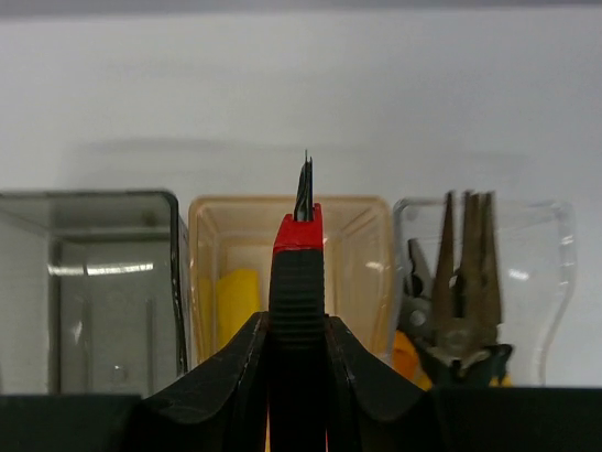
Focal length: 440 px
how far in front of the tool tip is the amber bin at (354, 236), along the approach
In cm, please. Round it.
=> Estimated 7 cm.
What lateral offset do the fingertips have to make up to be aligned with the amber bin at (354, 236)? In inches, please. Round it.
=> Something like 1 in to the right.
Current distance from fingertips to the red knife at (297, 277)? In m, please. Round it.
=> My estimate: 0.03 m.
